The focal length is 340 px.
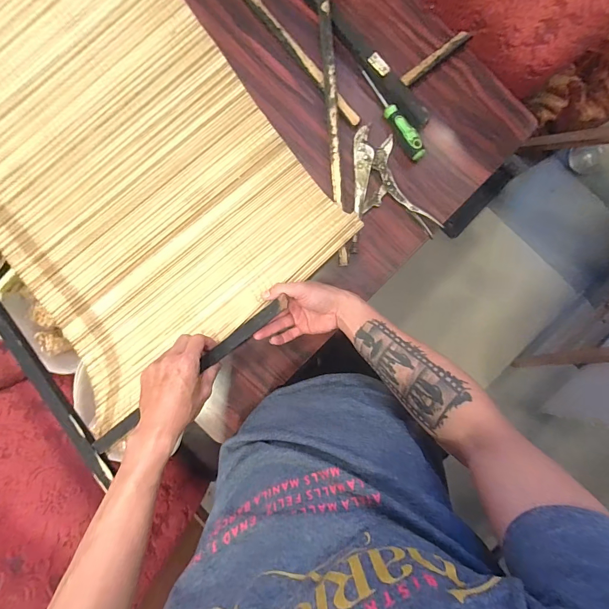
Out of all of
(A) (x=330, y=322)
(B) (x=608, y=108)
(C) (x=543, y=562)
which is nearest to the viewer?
(C) (x=543, y=562)

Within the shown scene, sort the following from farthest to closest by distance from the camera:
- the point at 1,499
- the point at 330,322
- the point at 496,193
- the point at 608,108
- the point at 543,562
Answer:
the point at 496,193, the point at 608,108, the point at 1,499, the point at 330,322, the point at 543,562

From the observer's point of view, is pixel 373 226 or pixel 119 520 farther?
pixel 373 226

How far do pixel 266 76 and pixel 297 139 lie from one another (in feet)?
0.398

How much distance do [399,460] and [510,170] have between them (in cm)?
126.2

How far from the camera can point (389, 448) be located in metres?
0.365

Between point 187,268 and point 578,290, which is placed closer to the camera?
point 187,268

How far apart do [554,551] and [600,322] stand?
1.164m

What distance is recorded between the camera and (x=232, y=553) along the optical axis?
284 mm

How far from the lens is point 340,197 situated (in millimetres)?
594

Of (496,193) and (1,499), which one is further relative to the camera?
(496,193)

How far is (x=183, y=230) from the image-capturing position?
1.962ft

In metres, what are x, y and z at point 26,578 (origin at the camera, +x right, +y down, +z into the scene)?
(-0.424, 0.418, 0.517)

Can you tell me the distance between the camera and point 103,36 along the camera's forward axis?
59.2cm

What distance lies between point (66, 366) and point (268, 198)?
0.609 m

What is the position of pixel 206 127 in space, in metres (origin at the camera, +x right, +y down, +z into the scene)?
(-0.173, -0.313, 0.598)

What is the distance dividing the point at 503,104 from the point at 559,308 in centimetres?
108.5

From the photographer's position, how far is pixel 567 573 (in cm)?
18.3

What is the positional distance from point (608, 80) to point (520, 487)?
1.032m

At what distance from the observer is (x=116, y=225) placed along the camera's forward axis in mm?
603

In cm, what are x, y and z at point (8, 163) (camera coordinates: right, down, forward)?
(-52.4, -24.9, 60.0)

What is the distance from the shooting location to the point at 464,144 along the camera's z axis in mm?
617

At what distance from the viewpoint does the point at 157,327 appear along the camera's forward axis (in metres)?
0.579
